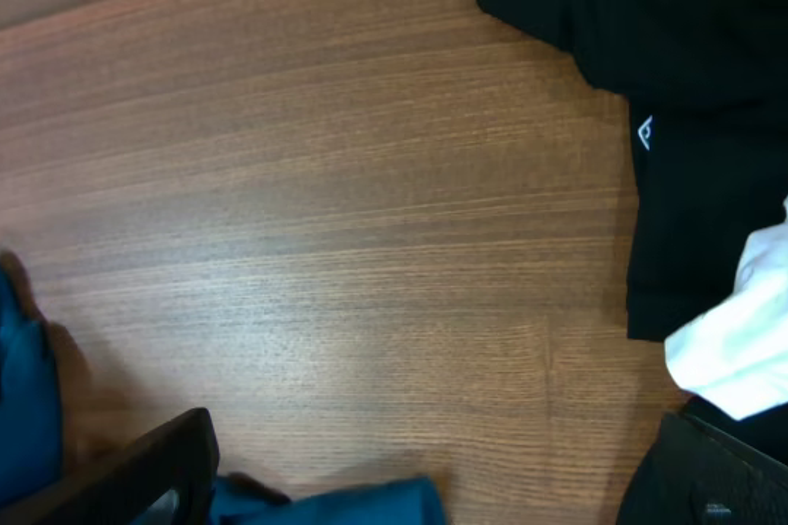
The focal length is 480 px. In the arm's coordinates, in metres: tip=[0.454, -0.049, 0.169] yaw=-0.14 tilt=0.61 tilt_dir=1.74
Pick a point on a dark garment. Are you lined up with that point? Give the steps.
Dark garment: pixel (21, 381)
Going straight down, the gripper lands at: (514, 369)
Gap right in the image: about -0.337 m
Gap up in the image: about -0.016 m
Image right, in the arm's axes = (cos(yaw), sin(yaw)) = (cos(-0.14), sin(-0.14)) = (0.990, -0.140)
Image up, in the arm's axes = (-sin(yaw), cos(yaw)) = (0.140, 0.990)
Move = gap right * image right + gap up * image up = -0.337 * (0.990, -0.140) + (-0.016) * (0.140, 0.990) = (-0.336, 0.031) m
Goal = tip + move = (0.454, -0.049) + (-0.336, 0.031) = (0.118, -0.018) m
Distance to move = sqrt((-0.336)^2 + 0.031^2) = 0.337 m
Lined up (within 0.02 m)? 0.337 >= 0.02, so no
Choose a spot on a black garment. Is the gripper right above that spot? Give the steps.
Black garment: pixel (731, 67)
Going straight down, the gripper lands at: (514, 369)
Gap right in the image: about 0.107 m
Gap up in the image: about 0.143 m
Image right, in the arm's axes = (cos(yaw), sin(yaw)) = (cos(-0.14), sin(-0.14)) = (0.990, -0.140)
Image up, in the arm's axes = (-sin(yaw), cos(yaw)) = (0.140, 0.990)
Move = gap right * image right + gap up * image up = 0.107 * (0.990, -0.140) + 0.143 * (0.140, 0.990) = (0.126, 0.127) m
Goal = tip + move = (0.454, -0.049) + (0.126, 0.127) = (0.580, 0.078) m
Distance to move = sqrt(0.126^2 + 0.127^2) = 0.179 m
Lined up (within 0.02 m)? 0.179 >= 0.02, so no
